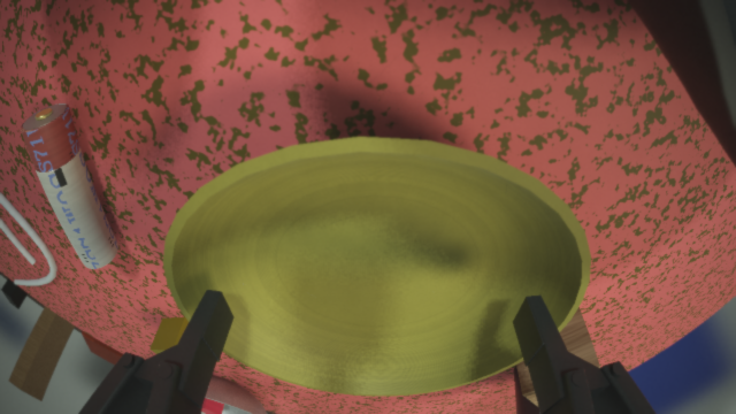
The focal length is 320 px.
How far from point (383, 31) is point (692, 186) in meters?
0.143

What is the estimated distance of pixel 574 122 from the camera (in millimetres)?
80

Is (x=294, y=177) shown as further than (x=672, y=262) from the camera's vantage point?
No

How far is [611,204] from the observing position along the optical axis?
9.9cm

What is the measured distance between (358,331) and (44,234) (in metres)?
0.200

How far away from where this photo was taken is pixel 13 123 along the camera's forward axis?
79mm

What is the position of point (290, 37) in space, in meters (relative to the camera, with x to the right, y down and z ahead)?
(-0.019, -0.041, 0.070)

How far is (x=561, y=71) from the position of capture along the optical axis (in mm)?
71

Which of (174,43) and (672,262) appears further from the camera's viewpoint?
(672,262)

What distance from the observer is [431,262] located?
4.49 inches

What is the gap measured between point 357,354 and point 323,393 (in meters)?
0.121

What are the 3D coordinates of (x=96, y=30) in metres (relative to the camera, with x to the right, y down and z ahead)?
(-0.083, -0.054, 0.063)

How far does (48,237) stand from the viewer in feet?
0.420

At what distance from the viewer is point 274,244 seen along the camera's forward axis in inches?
4.33

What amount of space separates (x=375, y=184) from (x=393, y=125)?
17 millimetres

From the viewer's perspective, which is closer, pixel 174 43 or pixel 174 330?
pixel 174 43

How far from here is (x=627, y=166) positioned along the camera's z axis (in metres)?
0.087
